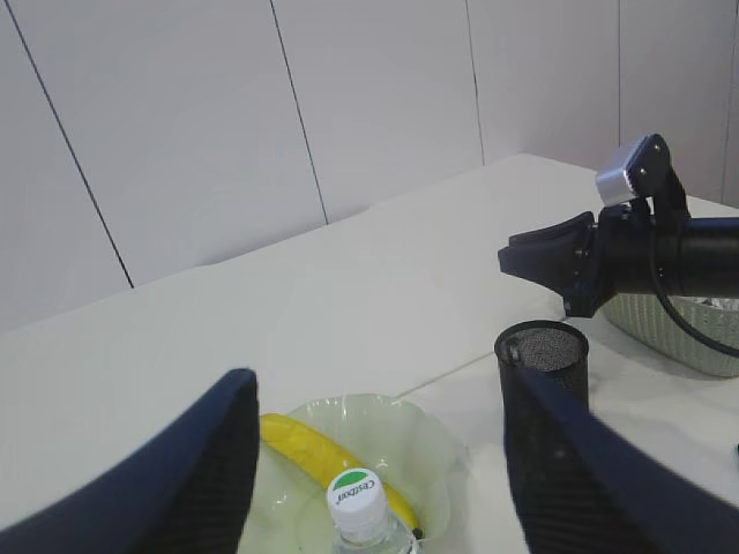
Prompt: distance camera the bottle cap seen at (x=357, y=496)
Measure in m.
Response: about 0.314 m

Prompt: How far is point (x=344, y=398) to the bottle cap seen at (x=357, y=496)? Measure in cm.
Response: about 27.2 cm

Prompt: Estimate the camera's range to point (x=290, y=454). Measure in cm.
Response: about 53.4 cm

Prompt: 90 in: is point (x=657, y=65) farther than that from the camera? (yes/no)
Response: no

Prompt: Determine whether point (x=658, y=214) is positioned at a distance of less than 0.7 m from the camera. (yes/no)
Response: yes

